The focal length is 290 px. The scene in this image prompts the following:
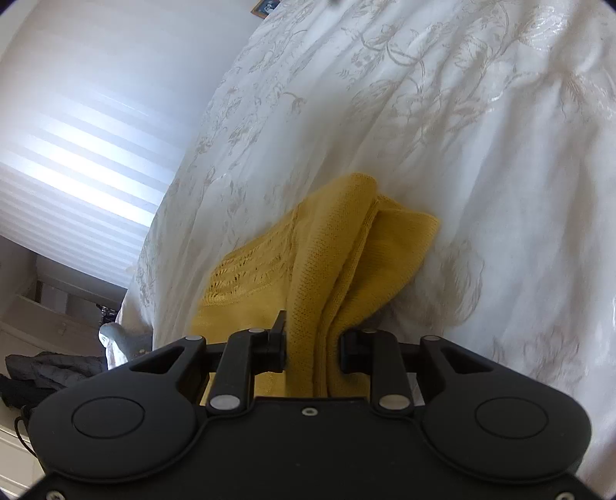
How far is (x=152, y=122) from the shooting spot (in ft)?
3.993

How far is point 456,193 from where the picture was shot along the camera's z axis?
14.3 cm

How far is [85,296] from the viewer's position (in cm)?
302.5

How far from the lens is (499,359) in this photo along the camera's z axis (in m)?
0.098

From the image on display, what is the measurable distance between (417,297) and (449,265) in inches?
0.90

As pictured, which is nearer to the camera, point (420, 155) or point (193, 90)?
point (420, 155)

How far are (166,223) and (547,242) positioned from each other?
0.768 metres

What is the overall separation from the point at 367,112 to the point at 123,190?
1492 mm

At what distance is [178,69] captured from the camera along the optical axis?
46.26 inches

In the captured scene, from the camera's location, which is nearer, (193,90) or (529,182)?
(529,182)

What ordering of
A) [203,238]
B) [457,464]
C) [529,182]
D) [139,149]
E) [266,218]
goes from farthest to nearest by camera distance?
[139,149] > [203,238] > [266,218] > [529,182] > [457,464]

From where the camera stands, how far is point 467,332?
114mm

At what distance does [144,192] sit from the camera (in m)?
1.335

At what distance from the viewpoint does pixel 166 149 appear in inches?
51.52

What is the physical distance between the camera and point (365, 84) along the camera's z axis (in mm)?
244

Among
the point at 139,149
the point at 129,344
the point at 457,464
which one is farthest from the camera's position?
the point at 139,149

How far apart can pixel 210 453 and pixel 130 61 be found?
5.565 feet

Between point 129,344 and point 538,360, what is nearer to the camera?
point 538,360

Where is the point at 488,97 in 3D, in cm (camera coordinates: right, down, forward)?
(11.4, -10.0, 13.9)

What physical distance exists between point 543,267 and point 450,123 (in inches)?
4.42

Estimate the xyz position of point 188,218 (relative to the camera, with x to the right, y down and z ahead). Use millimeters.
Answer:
(-256, -71, 556)

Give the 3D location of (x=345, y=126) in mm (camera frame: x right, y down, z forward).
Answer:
(32, -118, 251)

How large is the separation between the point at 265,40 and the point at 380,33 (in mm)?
502
